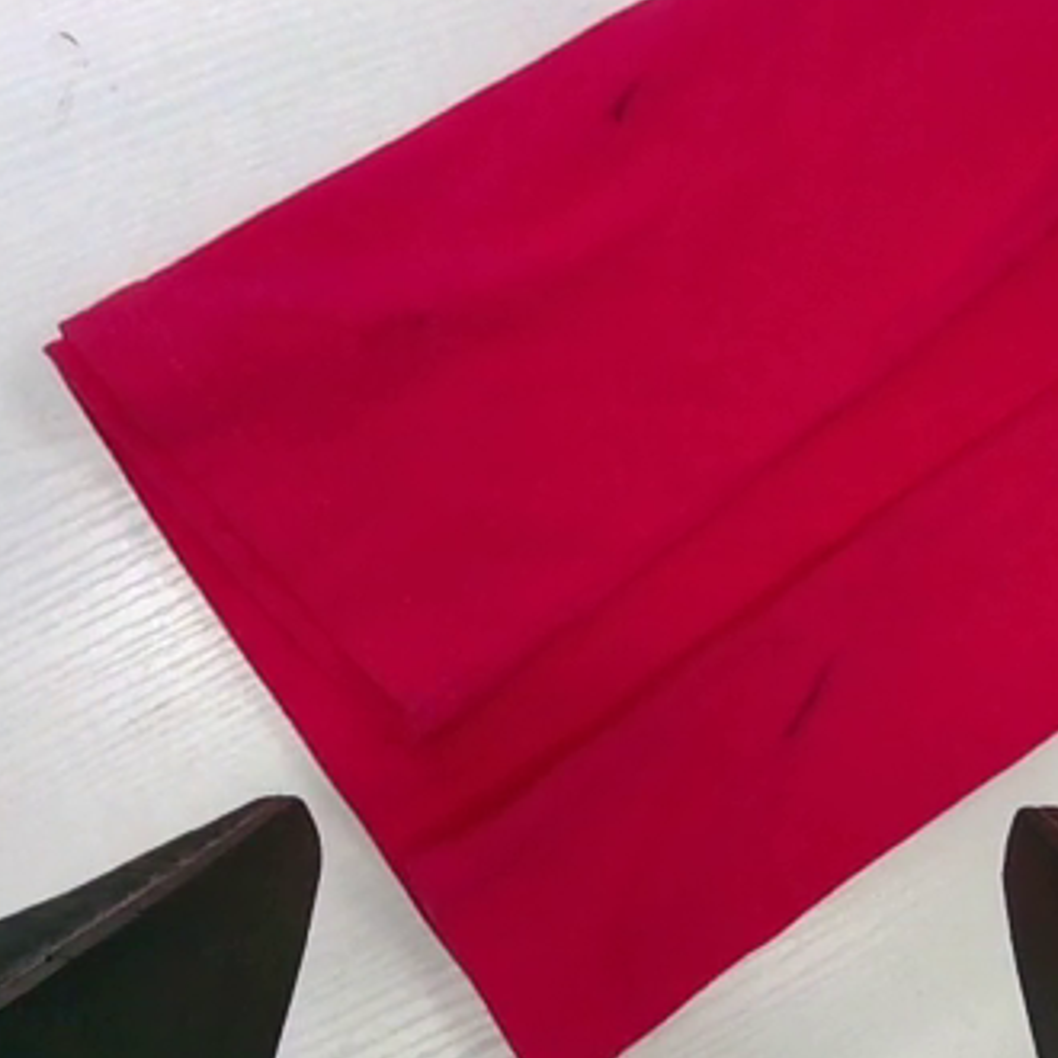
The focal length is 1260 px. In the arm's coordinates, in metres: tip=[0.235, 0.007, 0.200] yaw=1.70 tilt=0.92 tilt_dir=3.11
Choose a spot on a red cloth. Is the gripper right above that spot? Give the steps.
Red cloth: at (706, 444)
Going straight down, the gripper lands at: (542, 763)
Offset right in the image ~ 0.042 m
Offset up in the image ~ 0.084 m
Image right, in the arm's axes = (cos(yaw), sin(yaw)) = (cos(1.70), sin(1.70)) = (-0.129, 0.992)
Image up, in the arm's axes = (-sin(yaw), cos(yaw)) = (-0.992, -0.129)
Move = offset right * image right + offset up * image up = 0.042 * (-0.129, 0.992) + 0.084 * (-0.992, -0.129) = (-0.089, 0.031) m
Target = tip + move = (0.235, 0.007) + (-0.089, 0.031) = (0.146, 0.038) m
Length of the move = sqrt((-0.089)**2 + 0.031**2) = 0.094 m
Lined up (within 0.02 m)? 0.094 >= 0.02, so no
